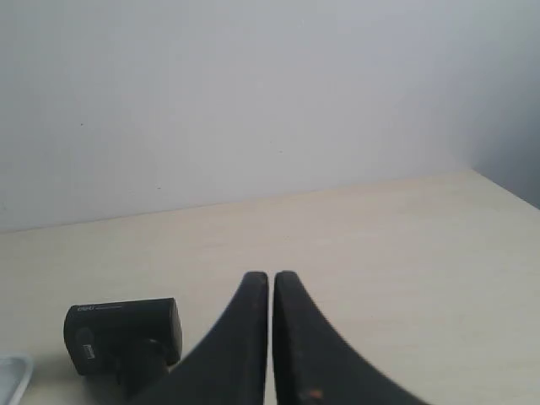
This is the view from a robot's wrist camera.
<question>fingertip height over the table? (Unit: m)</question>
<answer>0.232</answer>
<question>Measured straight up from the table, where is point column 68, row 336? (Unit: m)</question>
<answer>0.059</answer>
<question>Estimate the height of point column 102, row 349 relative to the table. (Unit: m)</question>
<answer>0.042</answer>
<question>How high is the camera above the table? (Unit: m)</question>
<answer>0.308</answer>
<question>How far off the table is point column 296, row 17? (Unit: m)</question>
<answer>0.292</answer>
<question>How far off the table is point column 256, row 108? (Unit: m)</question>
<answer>0.163</answer>
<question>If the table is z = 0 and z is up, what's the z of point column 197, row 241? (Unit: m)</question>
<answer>0.000</answer>
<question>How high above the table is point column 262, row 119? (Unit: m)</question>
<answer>0.145</answer>
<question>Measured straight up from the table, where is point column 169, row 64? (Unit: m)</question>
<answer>0.246</answer>
